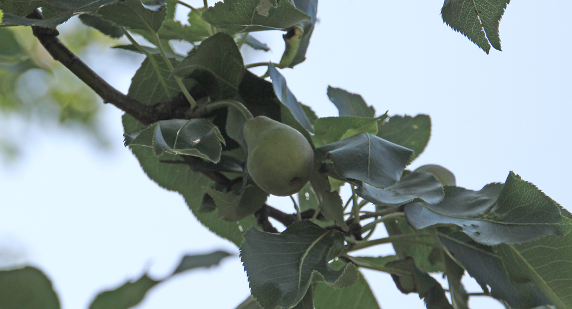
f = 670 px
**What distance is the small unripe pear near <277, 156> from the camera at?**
31.6 centimeters

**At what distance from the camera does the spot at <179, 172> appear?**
42.7 centimeters

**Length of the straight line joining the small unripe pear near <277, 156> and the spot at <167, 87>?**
12.9 centimeters

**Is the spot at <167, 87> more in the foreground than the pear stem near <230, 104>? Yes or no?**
No

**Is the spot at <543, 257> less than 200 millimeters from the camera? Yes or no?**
No

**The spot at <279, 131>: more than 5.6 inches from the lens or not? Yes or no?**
Yes

